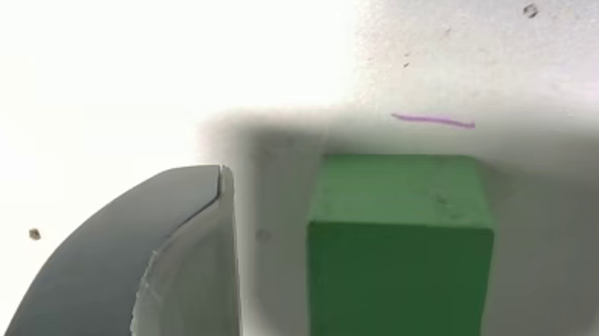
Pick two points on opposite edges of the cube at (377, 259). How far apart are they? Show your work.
Physical size ≈ 4.1 cm
Edge pixels: (308, 256), (491, 265)
Size in pixels = √((491 - 308)² + (265 - 256)²) = 183 px
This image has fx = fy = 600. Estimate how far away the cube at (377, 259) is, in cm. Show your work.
Distance from the camera = focal length · physical size / size in pixels = 600 · 4.1 / 183 = 13.4 cm
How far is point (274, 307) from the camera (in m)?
0.198
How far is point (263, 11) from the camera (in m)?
0.153
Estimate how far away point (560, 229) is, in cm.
16.2
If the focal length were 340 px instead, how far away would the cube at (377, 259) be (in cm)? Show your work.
Distance from the camera = focal length · physical size / size in pixels = 340 · 4.1 / 183 = 7.6 cm
